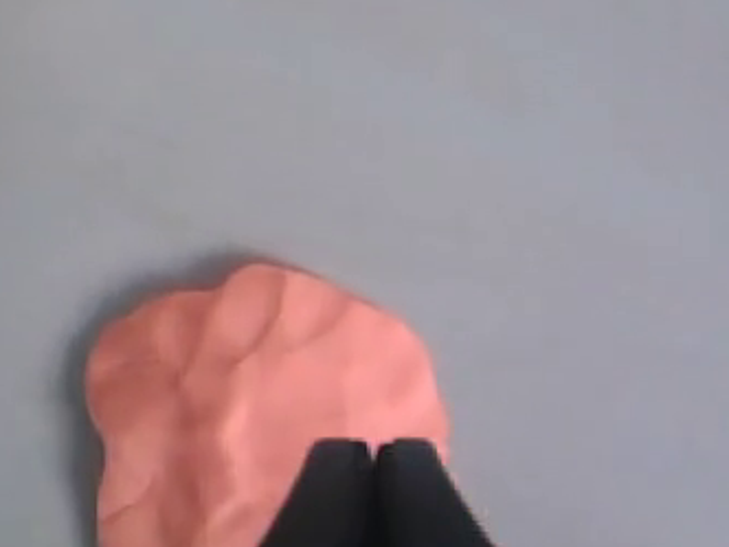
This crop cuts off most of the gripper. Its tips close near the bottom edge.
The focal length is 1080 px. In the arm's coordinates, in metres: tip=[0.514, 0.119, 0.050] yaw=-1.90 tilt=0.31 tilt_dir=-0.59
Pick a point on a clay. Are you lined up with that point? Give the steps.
Clay: at (218, 383)
Spot straight below the gripper: (334, 389)
Gap right in the image ≈ -0.020 m
Gap up in the image ≈ 0.000 m
Image right, in the arm's axes = (cos(yaw), sin(yaw)) = (cos(-1.90), sin(-1.90)) = (-0.323, -0.946)
Image up, in the arm's axes = (-sin(yaw), cos(yaw)) = (0.946, -0.323)
Move = gap right × image right + gap up × image up = -0.020 × (-0.323, -0.946) + 0.000 × (0.946, -0.323) = (0.006, 0.019) m
Target = tip + move = (0.514, 0.119) + (0.006, 0.019) = (0.520, 0.138) m
Distance to move = √(0.006² + 0.019²) = 0.01992 m
Lined up (within 0.02 m)? 0.01992 < 0.02, so yes
